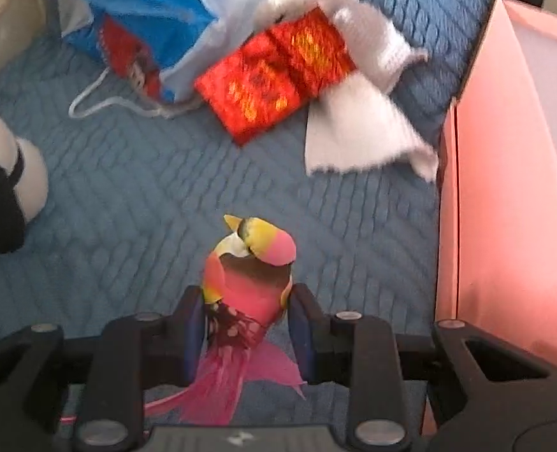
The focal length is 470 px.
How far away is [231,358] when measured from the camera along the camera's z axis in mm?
129

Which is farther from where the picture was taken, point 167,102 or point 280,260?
point 167,102

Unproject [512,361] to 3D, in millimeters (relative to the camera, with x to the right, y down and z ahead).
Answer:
(44, 26, 79)

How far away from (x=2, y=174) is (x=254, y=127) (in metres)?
0.153

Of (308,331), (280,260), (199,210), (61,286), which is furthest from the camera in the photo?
(199,210)

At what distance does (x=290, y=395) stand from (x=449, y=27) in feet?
0.767

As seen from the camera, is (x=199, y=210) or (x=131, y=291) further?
(x=199, y=210)

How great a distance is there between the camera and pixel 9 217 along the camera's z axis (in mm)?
218

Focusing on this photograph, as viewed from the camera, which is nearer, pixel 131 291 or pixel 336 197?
pixel 131 291

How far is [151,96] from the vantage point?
31.0cm

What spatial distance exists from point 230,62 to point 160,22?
5.3 centimetres

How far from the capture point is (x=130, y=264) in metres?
0.237

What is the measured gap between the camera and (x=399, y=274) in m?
0.247

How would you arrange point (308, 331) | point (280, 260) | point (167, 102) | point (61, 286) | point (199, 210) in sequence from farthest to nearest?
1. point (167, 102)
2. point (199, 210)
3. point (61, 286)
4. point (280, 260)
5. point (308, 331)

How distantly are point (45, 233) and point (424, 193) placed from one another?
22.0 centimetres

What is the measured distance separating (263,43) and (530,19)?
0.167 meters

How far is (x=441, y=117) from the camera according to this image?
1.031 feet

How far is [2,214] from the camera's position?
0.214m

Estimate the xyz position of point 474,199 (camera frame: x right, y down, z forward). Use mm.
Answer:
(97, -12, 223)

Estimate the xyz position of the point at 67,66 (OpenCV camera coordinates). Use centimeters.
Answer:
(-15.9, -12.0, 32.3)

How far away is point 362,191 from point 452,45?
0.113 meters

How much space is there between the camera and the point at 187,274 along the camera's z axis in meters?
0.237

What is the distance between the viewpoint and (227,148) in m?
0.290
